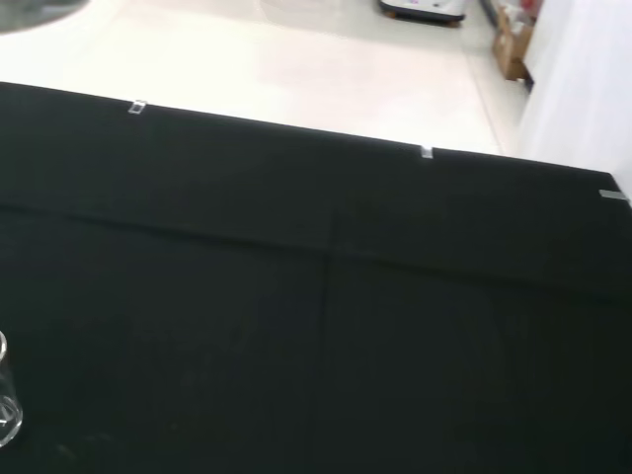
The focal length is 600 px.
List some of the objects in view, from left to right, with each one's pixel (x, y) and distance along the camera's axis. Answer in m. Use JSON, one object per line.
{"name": "tablecloth clip", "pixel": [136, 108], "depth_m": 1.022}
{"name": "tablecloth clip", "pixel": [427, 151], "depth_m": 1.038}
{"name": "cardboard box", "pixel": [510, 48], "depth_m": 3.291}

